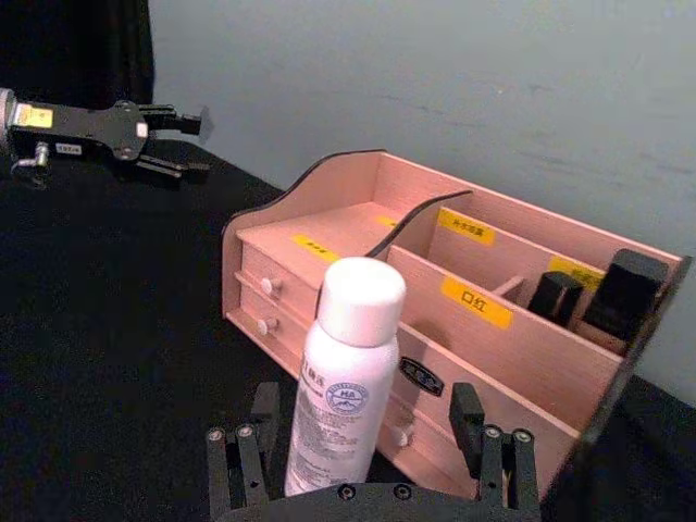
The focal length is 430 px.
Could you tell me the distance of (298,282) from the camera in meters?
0.314

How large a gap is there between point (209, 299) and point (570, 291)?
0.301m

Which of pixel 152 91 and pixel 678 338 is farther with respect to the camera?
pixel 152 91

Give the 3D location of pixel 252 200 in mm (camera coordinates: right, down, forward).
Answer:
(-141, -92, 650)

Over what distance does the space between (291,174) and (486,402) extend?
0.535 m

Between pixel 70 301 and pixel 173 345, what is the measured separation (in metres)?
0.109

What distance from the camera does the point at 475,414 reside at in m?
0.146

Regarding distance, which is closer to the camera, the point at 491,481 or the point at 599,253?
the point at 491,481

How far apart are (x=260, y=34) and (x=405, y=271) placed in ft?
1.736

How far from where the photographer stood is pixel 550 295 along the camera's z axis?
0.264 m

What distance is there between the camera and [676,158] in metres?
0.342

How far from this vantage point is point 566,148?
397 millimetres

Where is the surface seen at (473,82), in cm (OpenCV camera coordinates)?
(13.3, -18.6, 44.3)

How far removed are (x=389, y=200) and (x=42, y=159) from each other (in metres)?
0.305

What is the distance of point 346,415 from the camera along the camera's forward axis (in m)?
0.190

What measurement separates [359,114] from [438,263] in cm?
28.4

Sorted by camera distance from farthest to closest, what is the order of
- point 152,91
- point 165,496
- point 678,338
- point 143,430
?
point 152,91 → point 678,338 → point 143,430 → point 165,496

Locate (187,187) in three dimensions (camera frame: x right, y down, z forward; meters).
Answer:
(-0.241, -0.112, 0.651)

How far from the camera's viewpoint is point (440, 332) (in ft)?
0.988

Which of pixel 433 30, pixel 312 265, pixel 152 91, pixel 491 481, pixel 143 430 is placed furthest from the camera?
pixel 152 91

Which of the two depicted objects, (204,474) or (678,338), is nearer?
(204,474)

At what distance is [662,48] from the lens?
33.1cm

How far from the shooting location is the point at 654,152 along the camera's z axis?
35.1cm
